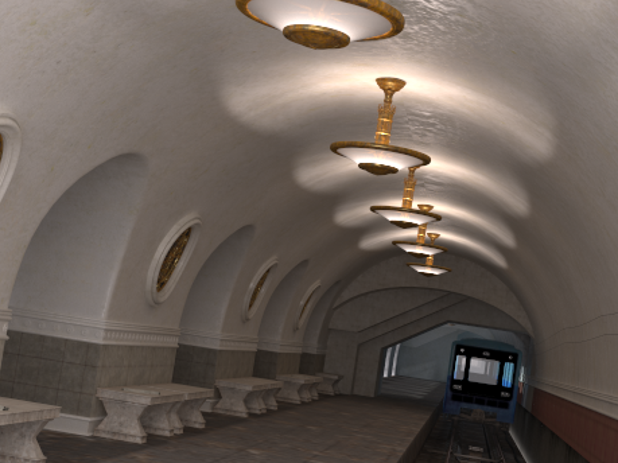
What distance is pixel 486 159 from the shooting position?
14.7m

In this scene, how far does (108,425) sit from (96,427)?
0.25 metres

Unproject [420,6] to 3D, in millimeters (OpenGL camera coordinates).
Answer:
(852, 1721, -9120)

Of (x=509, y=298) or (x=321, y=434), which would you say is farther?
(x=509, y=298)

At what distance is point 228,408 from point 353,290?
41.8 feet

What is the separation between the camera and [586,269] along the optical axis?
15.0 meters

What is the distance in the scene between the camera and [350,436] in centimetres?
1784

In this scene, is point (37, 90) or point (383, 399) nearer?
point (37, 90)

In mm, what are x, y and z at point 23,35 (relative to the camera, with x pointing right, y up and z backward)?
(-1882, 1291, -7847)

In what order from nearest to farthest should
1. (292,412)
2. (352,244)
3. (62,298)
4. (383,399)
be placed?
(62,298) → (292,412) → (352,244) → (383,399)

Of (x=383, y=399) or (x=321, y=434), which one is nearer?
(x=321, y=434)

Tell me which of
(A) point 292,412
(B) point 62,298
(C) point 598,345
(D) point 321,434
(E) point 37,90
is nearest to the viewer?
(E) point 37,90

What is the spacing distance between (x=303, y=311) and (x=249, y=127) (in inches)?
553

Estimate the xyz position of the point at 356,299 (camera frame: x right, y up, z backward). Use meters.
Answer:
(1.25, -1.81, -31.88)

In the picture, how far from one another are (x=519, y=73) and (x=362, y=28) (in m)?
3.24

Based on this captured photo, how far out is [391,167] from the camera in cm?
1166

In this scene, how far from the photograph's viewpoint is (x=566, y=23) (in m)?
7.81

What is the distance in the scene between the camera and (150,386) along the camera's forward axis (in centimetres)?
1432

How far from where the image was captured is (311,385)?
27.4 m

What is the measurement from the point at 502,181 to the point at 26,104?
829cm

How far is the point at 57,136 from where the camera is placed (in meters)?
9.49

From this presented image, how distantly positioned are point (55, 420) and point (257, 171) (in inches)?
162

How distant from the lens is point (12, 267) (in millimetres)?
9905
